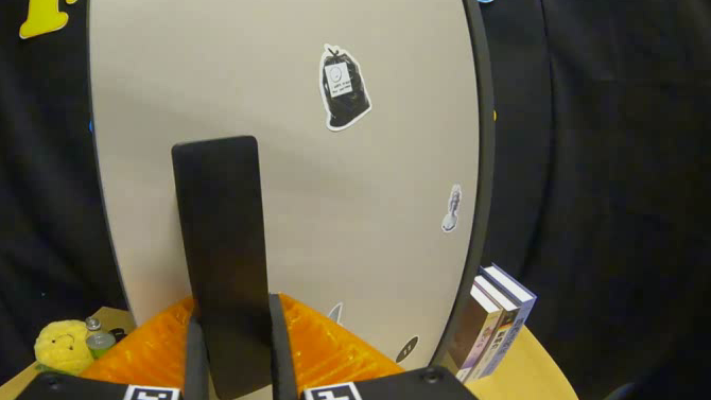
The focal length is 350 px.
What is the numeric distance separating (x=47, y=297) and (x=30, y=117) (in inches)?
23.55

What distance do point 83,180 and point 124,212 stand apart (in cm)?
74.2

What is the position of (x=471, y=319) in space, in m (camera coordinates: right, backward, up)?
(0.193, -0.493, -0.212)

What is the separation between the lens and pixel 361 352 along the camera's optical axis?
106mm

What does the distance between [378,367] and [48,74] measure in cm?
92.1

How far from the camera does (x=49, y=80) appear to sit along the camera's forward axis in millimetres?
531

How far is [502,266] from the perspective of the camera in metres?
0.97

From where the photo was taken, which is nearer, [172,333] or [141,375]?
[141,375]

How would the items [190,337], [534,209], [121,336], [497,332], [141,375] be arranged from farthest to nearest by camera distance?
[534,209] → [121,336] → [497,332] → [190,337] → [141,375]

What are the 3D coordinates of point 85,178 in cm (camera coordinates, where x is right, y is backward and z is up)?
(-61.2, -62.4, 3.8)

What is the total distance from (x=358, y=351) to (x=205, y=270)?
0.06 m

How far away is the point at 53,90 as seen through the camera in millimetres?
543

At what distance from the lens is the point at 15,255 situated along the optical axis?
23.42 inches

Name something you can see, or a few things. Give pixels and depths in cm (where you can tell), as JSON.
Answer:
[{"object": "tall pale shoe cabinet door", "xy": [277, 52]}, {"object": "yellow plush toy", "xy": [63, 345], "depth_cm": 42.8}]

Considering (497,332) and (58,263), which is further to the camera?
(58,263)

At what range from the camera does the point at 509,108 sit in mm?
845

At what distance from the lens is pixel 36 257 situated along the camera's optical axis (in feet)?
2.05

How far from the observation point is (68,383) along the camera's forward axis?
0.06 metres
